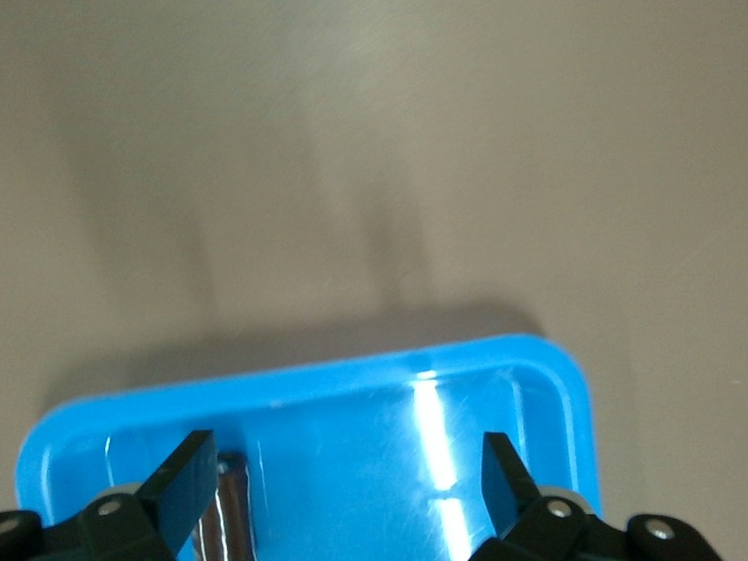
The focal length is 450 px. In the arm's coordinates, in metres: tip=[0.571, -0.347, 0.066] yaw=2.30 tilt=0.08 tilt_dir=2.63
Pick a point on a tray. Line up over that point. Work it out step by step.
Tray: at (351, 421)
Spot straight below the gripper: (347, 397)
Gap right in the image: about 0.001 m
Gap up in the image: about -0.012 m
Image right, in the arm's axes = (cos(yaw), sin(yaw)) = (cos(2.30), sin(2.30)) = (-0.666, 0.746)
Image up, in the arm's axes = (-sin(yaw), cos(yaw)) = (-0.746, -0.666)
Move = gap right * image right + gap up * image up = 0.001 * (-0.666, 0.746) + (-0.012) * (-0.746, -0.666) = (0.008, 0.009) m
New position = tip + move = (0.571, -0.347) + (0.008, 0.009) = (0.579, -0.338) m
Length of the move = sqrt(0.008^2 + 0.009^2) = 0.012 m
Lined up before moving (within 0.02 m)? 0.012 < 0.02, so yes
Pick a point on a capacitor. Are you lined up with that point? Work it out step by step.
Capacitor: at (228, 516)
Spot straight below the gripper: (347, 397)
Gap right in the image: about -0.057 m
Gap up in the image: about -0.047 m
Image right, in the arm's axes = (cos(yaw), sin(yaw)) = (cos(2.30), sin(2.30)) = (-0.666, 0.746)
Image up, in the arm's axes = (-sin(yaw), cos(yaw)) = (-0.746, -0.666)
Move = gap right * image right + gap up * image up = -0.057 * (-0.666, 0.746) + (-0.047) * (-0.746, -0.666) = (0.073, -0.011) m
New position = tip + move = (0.571, -0.347) + (0.073, -0.011) = (0.644, -0.358) m
Length of the move = sqrt(0.073^2 + (-0.011)^2) = 0.074 m
Lined up (within 0.02 m)? 0.074 >= 0.02, so no
